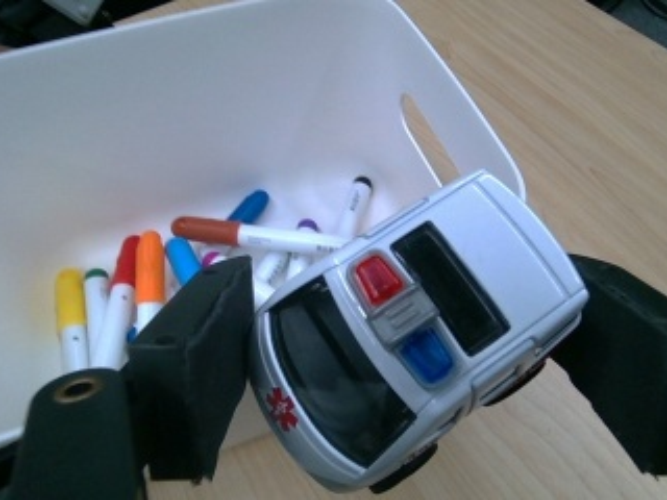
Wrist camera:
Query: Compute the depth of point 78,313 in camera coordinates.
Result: Along the camera's viewing axis, point 78,313 is 29.4cm out.
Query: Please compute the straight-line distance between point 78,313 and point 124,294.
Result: Measured point to point, point 78,313 and point 124,294 are 3.1cm apart.
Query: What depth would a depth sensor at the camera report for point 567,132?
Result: The distance between the lens and point 567,132 is 36.9cm.
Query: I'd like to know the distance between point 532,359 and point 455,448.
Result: Measured in 3D, the distance from point 532,359 to point 455,448 is 20.0cm.
